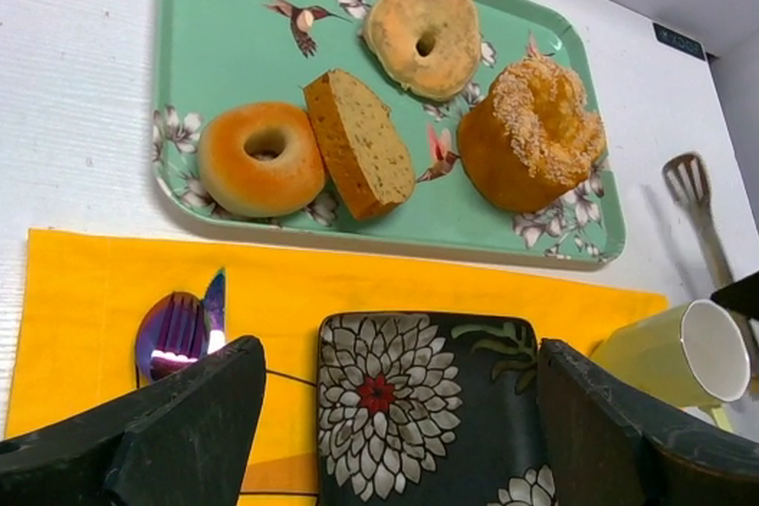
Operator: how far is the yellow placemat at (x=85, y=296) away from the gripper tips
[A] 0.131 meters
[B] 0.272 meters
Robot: B
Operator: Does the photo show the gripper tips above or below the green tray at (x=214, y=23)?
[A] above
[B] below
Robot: B
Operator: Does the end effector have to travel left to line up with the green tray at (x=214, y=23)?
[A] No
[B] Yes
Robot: B
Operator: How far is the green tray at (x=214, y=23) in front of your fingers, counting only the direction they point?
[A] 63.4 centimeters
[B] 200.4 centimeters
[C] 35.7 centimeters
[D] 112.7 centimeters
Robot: C
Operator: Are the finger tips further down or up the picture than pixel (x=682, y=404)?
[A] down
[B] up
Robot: B
